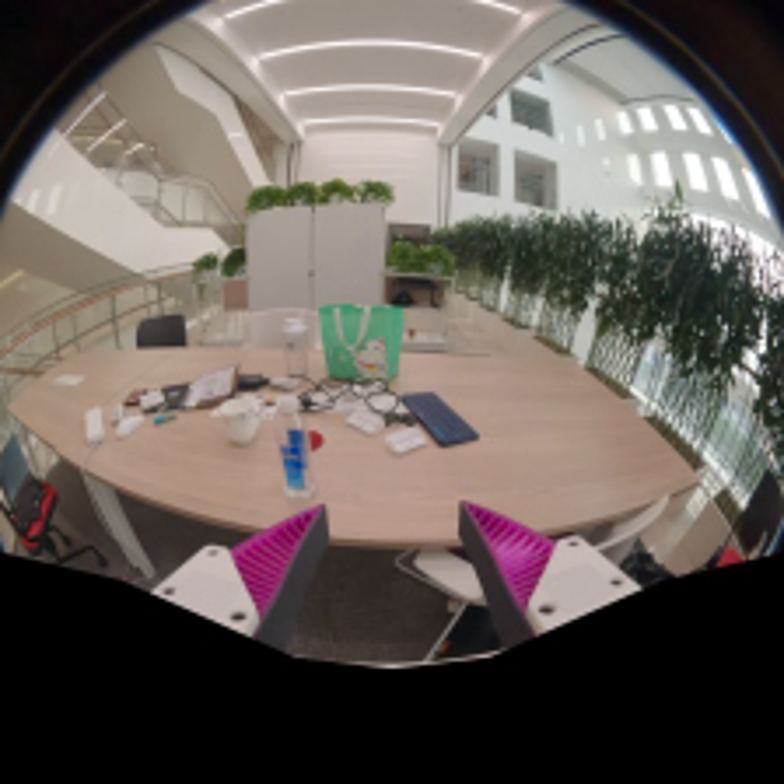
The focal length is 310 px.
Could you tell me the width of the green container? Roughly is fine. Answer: 27 centimeters
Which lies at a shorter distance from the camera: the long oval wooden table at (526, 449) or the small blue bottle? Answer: The small blue bottle
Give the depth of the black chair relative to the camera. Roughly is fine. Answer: 169 centimeters
